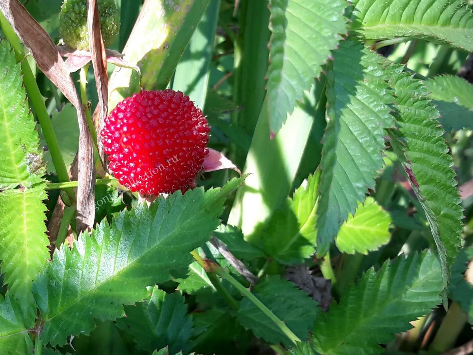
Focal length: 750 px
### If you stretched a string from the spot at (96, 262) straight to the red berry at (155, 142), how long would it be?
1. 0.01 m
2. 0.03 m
2. 0.03 m

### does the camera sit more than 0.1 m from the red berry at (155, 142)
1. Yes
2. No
1. Yes

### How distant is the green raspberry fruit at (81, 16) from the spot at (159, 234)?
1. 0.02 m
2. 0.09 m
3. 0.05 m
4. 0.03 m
3. 0.05 m

